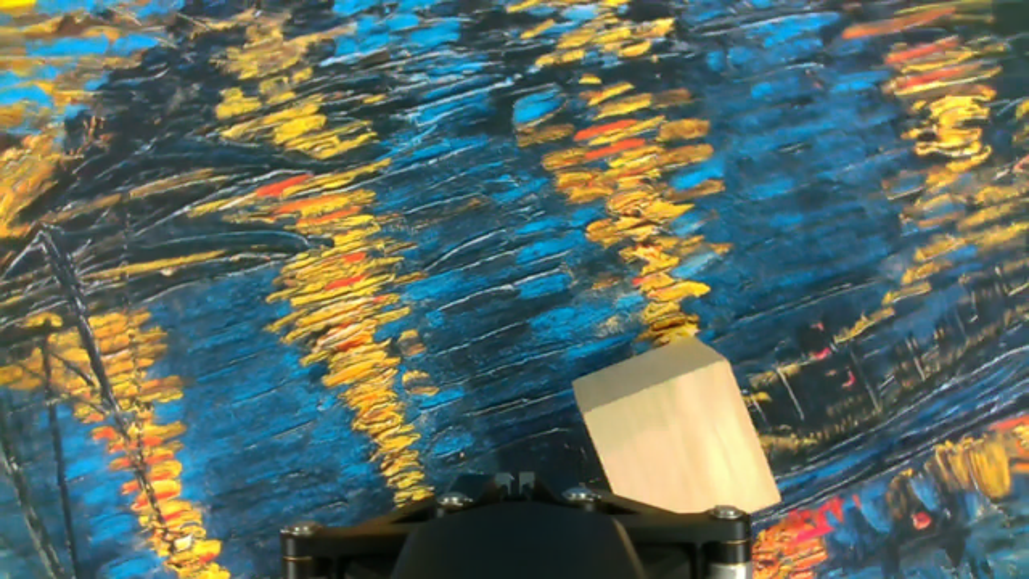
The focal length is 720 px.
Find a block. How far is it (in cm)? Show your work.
Pixel: (663, 407)
Edges: (604, 469), (748, 413)
Apparent size = √((748 − 604)² + (469 − 413)²) = 155 px
Physical size ≈ 5.9 cm
Distance from the camera = focal length × physical size / apparent size = 720 × 5.9 / 155 = 27.4 cm
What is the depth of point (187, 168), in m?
0.327
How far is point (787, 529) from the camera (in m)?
0.343
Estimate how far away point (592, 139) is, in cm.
32.4
